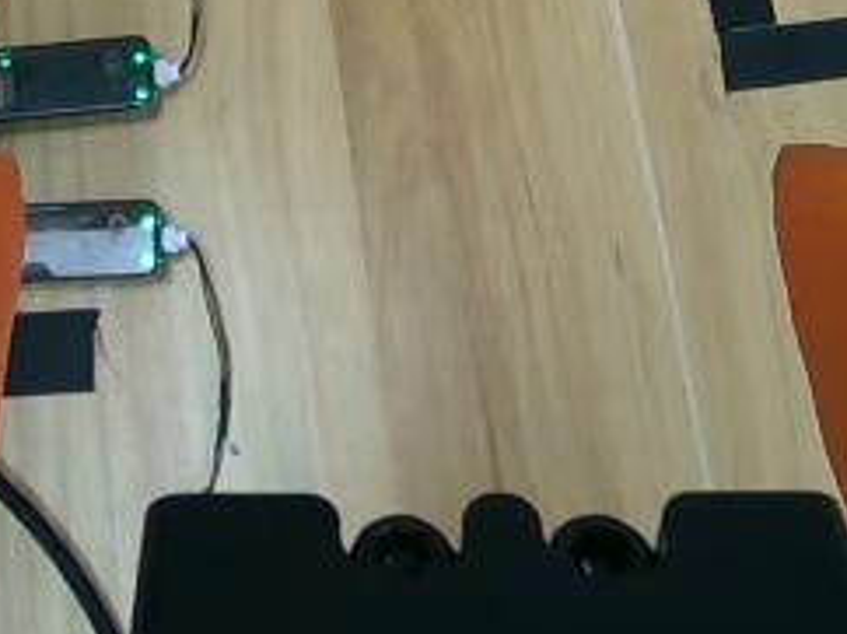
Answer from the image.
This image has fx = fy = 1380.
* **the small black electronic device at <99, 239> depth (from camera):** 41cm.
